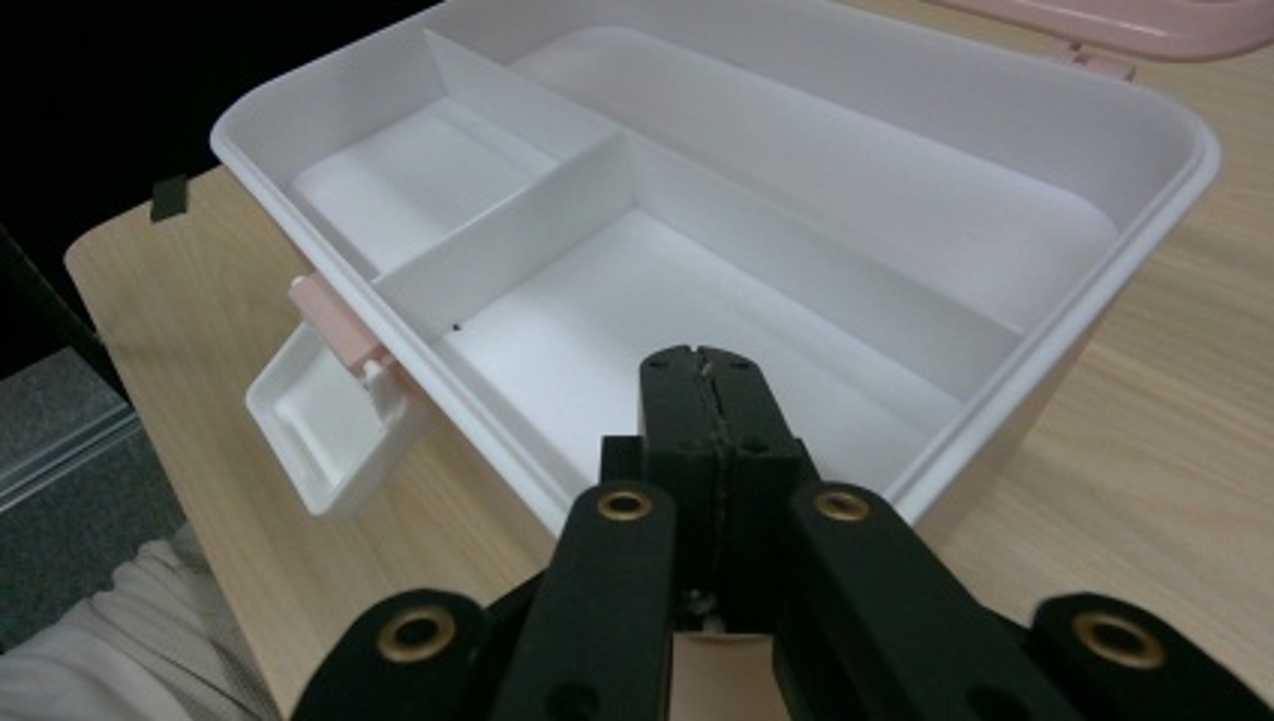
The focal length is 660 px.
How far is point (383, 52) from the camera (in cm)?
21.4
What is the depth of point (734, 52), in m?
0.22
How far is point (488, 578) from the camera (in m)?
0.23
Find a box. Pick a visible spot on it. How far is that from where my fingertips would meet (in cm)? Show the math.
Where the fingertips would meet: pixel (687, 398), depth ≈ 11.2 cm
Box: pixel (581, 184), depth ≈ 16.6 cm
Ahead = object depth - fingertip depth = 16.6 - 11.2 = 5.4 cm
Right of the fingertips ≈ -2.3 cm
Down from the fingertips ≈ -5.1 cm
Distance = √(ahead² + right² + down²) = √(5.4² + (-2.3)² + (-5.1)²) = 7.8 cm
